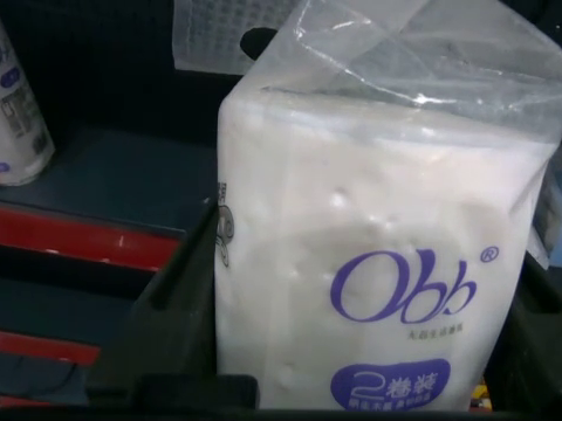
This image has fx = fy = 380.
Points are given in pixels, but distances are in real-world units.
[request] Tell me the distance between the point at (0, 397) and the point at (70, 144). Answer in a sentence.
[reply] The distance separating the point at (0, 397) and the point at (70, 144) is roughly 78.6 centimetres.
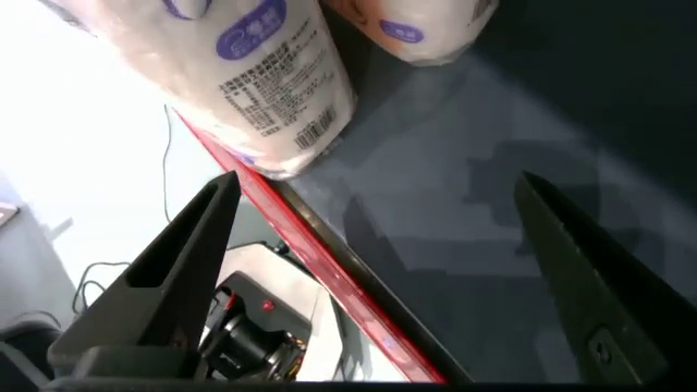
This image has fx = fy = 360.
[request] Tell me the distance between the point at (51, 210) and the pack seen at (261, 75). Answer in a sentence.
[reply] The distance separating the point at (51, 210) and the pack seen at (261, 75) is roughly 157.2 centimetres.
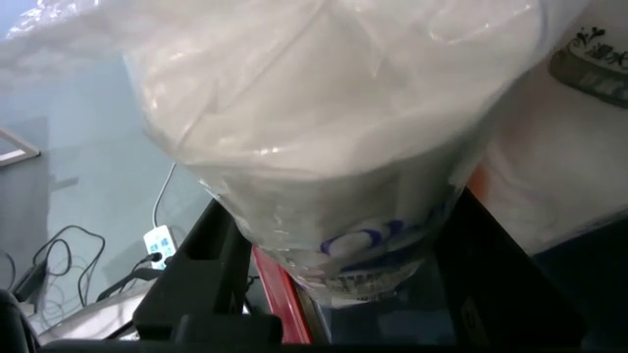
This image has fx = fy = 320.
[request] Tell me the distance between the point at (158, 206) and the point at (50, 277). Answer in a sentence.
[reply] The distance separating the point at (158, 206) and the point at (50, 277) is roughly 43.6 centimetres.
